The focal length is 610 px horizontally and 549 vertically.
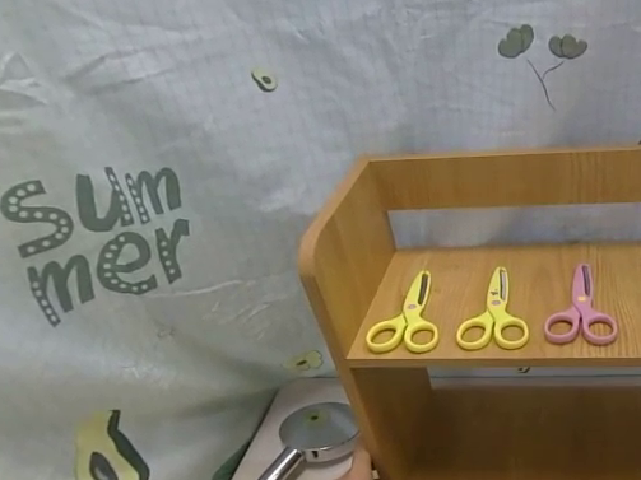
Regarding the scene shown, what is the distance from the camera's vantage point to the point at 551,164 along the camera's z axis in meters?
0.557

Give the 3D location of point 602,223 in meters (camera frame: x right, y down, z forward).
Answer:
(0.300, -0.025, 0.623)

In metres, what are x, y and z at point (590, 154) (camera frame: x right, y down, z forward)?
(0.246, -0.093, 0.542)

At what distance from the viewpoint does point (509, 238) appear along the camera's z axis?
65.0 centimetres

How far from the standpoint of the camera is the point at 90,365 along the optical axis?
0.552m

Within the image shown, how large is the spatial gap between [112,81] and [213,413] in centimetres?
39.8

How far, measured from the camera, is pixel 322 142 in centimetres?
62.6

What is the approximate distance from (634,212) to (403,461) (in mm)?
410

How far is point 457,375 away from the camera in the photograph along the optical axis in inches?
32.13

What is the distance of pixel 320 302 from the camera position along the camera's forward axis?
50.2 cm

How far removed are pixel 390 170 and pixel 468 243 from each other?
120 millimetres

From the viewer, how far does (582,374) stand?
740mm

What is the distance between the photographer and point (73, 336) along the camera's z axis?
0.557 m

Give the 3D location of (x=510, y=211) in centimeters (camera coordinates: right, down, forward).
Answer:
(19.7, -3.7, 63.3)

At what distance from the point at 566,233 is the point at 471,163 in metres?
0.150

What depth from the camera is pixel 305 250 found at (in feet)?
1.621

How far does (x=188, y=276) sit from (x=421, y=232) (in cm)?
24.0
